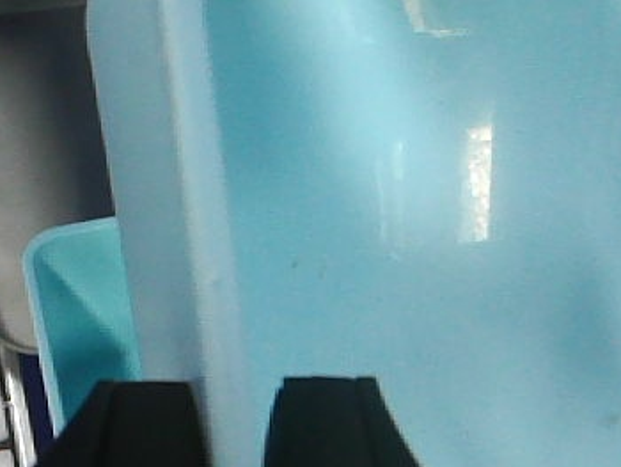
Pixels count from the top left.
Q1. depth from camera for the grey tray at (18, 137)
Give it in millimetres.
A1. 480 millimeters

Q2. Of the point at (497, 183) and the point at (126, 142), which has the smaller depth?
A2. the point at (126, 142)

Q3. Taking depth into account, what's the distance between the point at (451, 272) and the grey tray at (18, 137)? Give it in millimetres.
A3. 335 millimeters

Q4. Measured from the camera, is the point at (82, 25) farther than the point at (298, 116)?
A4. yes

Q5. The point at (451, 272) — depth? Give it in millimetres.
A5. 216 millimeters

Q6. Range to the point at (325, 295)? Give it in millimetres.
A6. 209 millimeters

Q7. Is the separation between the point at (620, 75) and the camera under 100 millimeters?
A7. no

